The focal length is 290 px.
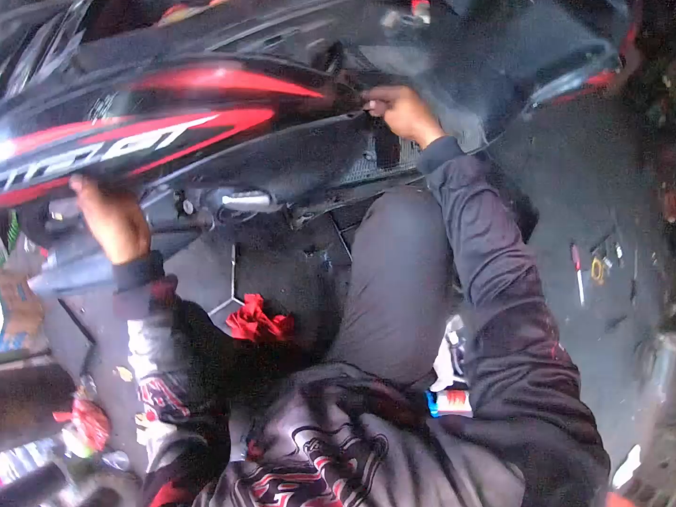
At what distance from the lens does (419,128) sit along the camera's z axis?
38.4 centimetres

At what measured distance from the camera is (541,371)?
0.192m

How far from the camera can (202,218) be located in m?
0.558

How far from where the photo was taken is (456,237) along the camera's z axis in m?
0.357

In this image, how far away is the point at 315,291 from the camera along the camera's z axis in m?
0.784

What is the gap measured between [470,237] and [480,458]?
0.256 m

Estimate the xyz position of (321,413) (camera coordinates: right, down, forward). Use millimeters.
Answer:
(-21, 204, 333)

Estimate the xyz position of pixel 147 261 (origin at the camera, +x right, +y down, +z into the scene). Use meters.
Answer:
(-0.234, 0.007, 0.302)

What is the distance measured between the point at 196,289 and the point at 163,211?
313 mm

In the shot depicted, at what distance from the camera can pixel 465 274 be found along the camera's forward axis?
1.141 feet

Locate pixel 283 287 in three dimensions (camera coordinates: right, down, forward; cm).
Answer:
(-14.7, 9.2, 77.3)

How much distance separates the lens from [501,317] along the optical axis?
27.0cm

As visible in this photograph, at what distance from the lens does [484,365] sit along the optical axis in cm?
25.2

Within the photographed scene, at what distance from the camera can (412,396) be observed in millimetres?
417

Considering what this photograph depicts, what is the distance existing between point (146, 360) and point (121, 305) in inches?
2.98
